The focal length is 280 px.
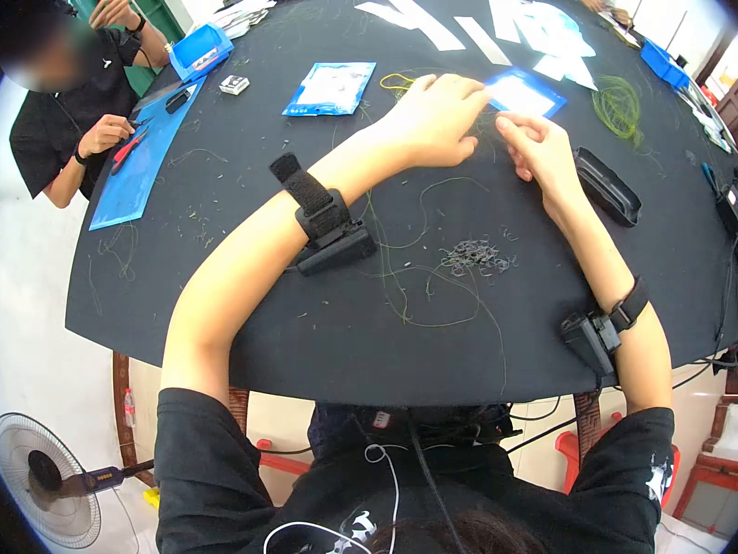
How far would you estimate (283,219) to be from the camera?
18.6 centimetres

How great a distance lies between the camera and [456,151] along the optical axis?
8.68 inches

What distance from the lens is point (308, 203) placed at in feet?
0.62

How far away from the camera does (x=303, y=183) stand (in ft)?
0.62

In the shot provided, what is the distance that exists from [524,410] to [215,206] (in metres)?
1.11

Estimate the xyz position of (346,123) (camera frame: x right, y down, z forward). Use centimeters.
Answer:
(-2.9, -18.5, 30.5)

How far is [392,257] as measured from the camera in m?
0.26

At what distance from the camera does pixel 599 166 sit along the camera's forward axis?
243 mm

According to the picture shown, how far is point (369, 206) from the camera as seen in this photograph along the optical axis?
0.900 ft

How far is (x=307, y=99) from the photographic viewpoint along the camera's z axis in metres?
0.33

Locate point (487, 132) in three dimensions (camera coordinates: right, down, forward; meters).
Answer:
(0.138, -0.173, 0.282)

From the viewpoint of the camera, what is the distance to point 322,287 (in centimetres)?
26.2

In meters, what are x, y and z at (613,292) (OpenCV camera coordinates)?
(0.214, 0.014, 0.178)
